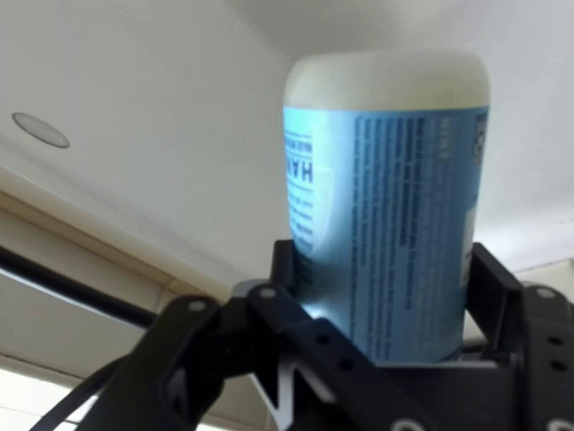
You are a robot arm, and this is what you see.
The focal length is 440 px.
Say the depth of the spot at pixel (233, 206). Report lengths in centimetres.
Somewhere near 30.0 centimetres.
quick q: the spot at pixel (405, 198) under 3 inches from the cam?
No
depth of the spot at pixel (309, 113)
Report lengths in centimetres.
About 13.1 centimetres.
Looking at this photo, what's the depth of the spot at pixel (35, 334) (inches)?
10.1 inches.
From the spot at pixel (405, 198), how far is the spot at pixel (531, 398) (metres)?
They're about 0.065 metres apart.
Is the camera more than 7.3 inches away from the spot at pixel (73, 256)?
Yes
